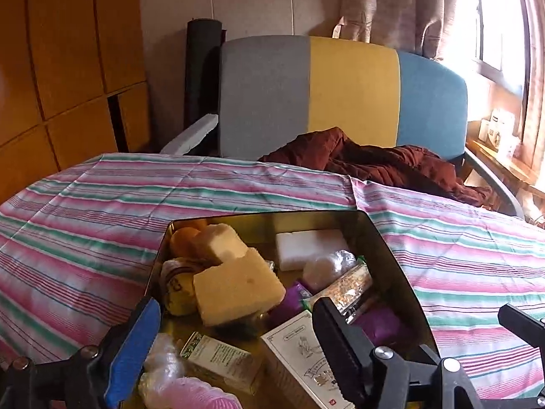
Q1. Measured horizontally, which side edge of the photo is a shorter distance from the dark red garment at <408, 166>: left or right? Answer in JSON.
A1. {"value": "right"}

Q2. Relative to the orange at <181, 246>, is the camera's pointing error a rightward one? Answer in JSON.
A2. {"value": "yes"}

